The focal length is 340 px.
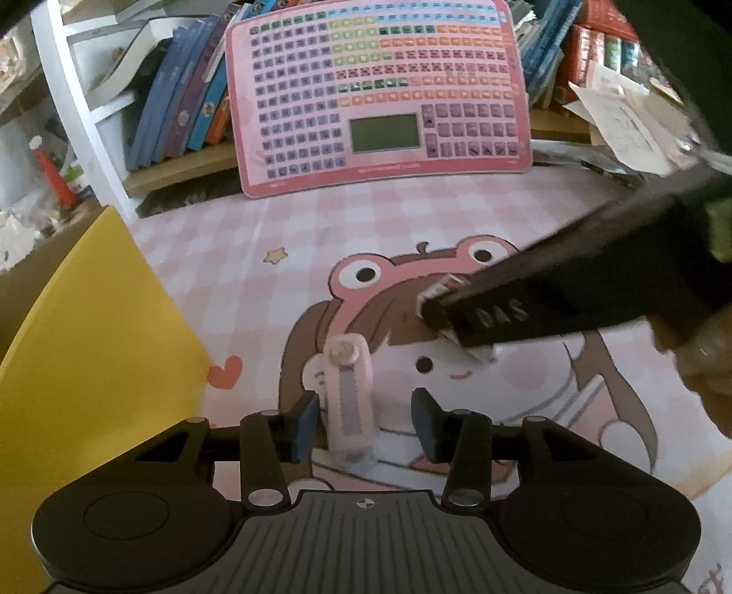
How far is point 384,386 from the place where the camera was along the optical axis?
0.180 meters

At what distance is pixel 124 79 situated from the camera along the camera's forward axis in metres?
0.267

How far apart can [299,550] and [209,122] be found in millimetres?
486

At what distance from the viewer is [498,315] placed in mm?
87

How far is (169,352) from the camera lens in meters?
0.158

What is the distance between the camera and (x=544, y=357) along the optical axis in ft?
0.580

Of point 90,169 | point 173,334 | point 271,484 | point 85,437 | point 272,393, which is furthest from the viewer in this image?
point 90,169

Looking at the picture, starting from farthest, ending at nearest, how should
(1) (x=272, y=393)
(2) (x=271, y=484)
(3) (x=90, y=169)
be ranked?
1. (3) (x=90, y=169)
2. (1) (x=272, y=393)
3. (2) (x=271, y=484)

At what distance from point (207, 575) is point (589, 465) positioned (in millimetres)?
81

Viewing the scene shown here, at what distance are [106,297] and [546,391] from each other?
0.217 m

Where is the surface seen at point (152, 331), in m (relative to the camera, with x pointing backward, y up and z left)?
(-0.144, -0.008, 0.106)

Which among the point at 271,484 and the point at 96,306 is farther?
the point at 96,306

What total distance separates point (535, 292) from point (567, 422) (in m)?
0.117

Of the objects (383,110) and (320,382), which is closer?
(320,382)

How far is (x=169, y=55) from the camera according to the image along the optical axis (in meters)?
0.294

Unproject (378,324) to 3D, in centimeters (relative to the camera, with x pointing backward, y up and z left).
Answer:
(-20.9, -0.5, -0.7)

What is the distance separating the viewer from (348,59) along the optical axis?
27.7 centimetres

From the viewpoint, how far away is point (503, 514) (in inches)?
2.07

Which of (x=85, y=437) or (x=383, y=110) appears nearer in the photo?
(x=85, y=437)

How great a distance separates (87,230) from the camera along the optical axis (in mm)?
102

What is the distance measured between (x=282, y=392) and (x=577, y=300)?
0.520 ft

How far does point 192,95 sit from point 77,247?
37.8cm

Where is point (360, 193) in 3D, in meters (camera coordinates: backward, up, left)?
(-0.320, 0.120, 0.006)
